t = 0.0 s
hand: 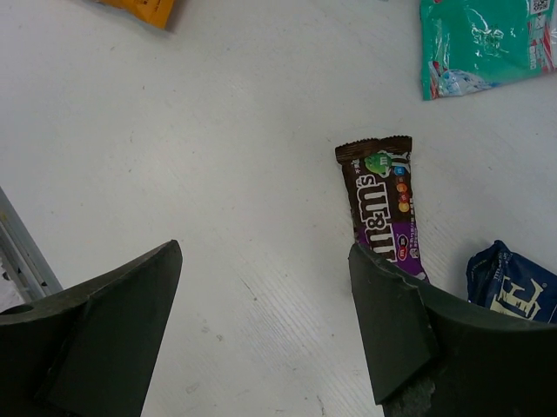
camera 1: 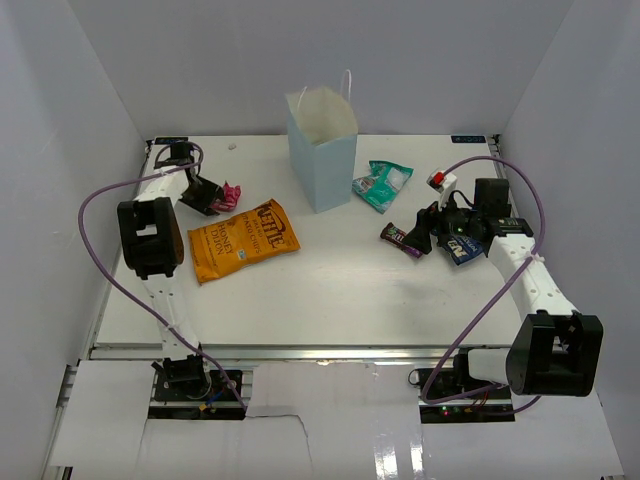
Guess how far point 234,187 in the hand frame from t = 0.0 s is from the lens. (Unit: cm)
32.0 cm

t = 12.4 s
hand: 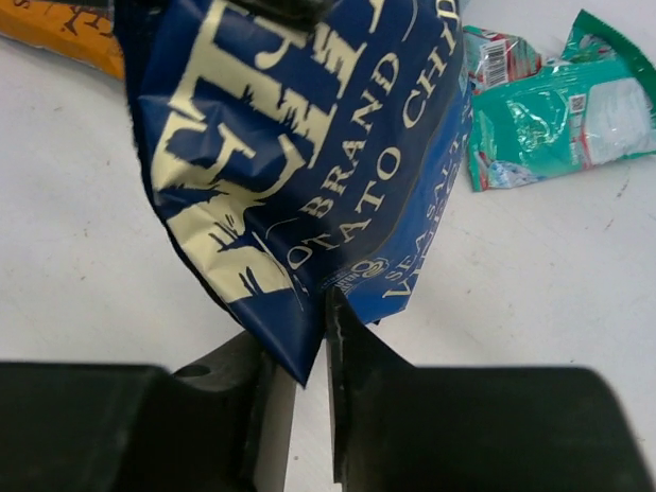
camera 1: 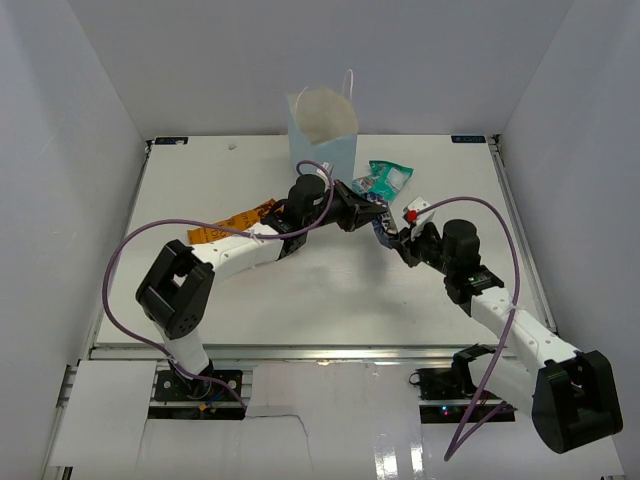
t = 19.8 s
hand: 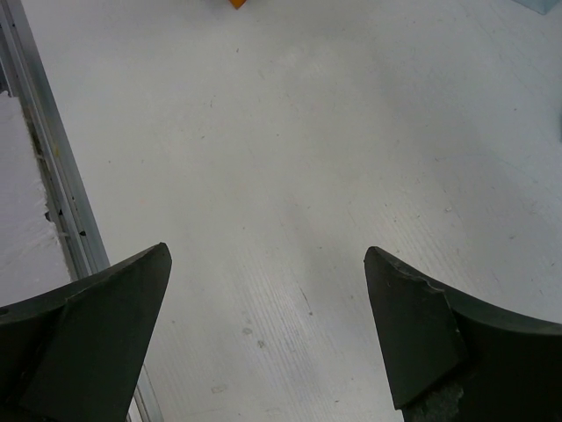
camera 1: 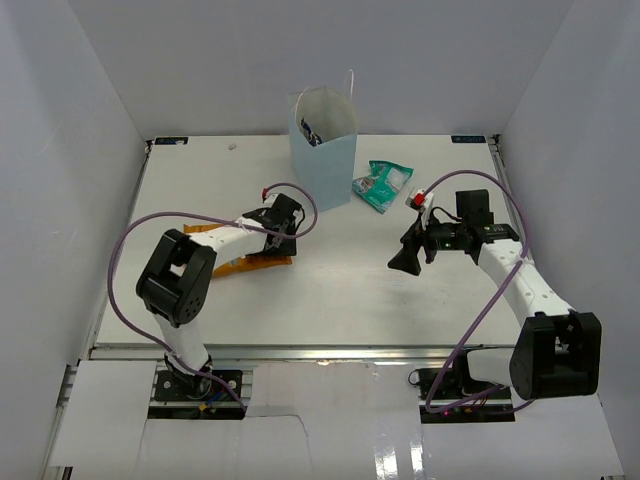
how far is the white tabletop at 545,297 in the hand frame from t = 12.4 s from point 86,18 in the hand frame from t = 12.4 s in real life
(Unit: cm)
39.6 cm

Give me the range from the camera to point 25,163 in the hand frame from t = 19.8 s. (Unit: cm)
36.6 cm

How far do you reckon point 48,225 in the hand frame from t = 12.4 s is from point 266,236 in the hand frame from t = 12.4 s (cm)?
27.2 cm

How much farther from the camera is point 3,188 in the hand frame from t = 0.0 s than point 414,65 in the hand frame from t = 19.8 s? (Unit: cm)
10.3 cm

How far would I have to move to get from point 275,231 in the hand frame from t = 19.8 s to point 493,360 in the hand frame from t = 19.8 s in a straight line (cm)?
23.3 cm

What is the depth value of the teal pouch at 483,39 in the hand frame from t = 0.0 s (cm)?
26.1 cm

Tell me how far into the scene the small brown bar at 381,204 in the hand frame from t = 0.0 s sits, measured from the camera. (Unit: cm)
26.7 cm

